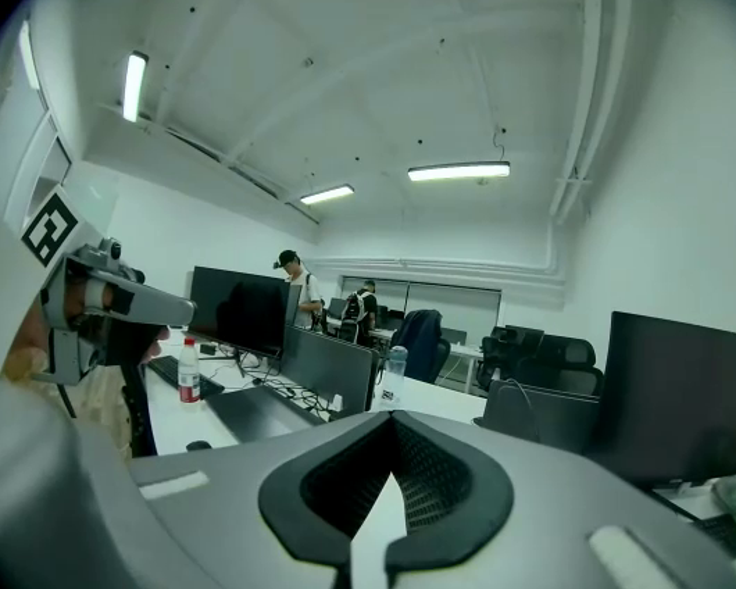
1. Report the depth value at the spot at (570, 249). (Unit: meters)
around 2.16 m
2. Report the depth value at the spot at (574, 242). (Unit: meters)
around 2.10 m
3. Report the depth value at the spot at (293, 311). (Unit: meters)
around 1.00 m
4. Report the depth value at the spot at (210, 260). (Unit: meters)
around 3.38 m
5. Report the depth value at the spot at (279, 382). (Unit: meters)
around 0.84 m
6. Report the depth value at the spot at (306, 186). (Unit: meters)
around 4.07 m
7. From this vantage point, how far off is the spot at (317, 214)? (Unit: meters)
around 5.16 m
8. The spot at (574, 242) is how far from the spot at (306, 186)? (Unit: meters)
around 4.80 m
